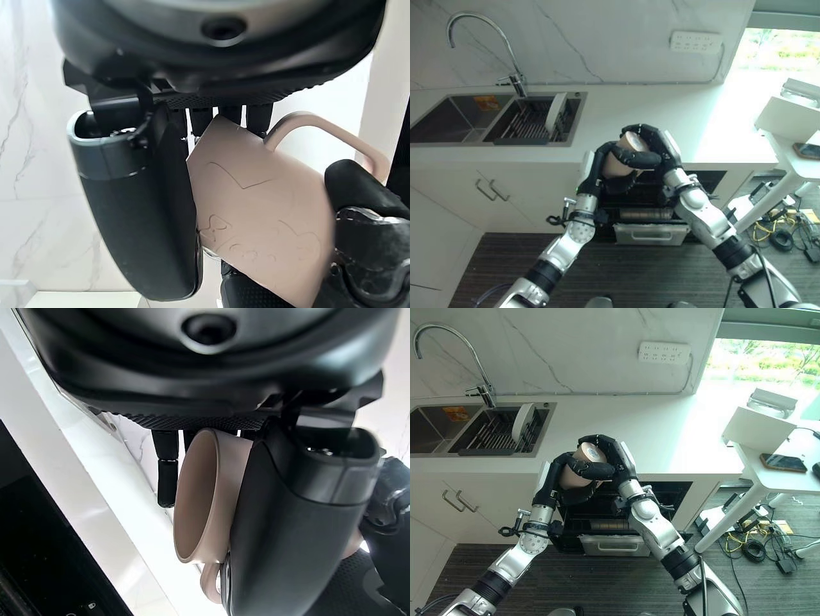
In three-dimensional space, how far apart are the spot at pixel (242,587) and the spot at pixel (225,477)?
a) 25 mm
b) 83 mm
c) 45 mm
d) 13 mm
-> c
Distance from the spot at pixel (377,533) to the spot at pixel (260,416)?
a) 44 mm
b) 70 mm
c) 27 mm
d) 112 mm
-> d
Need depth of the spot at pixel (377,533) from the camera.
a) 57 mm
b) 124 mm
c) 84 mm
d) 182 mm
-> b
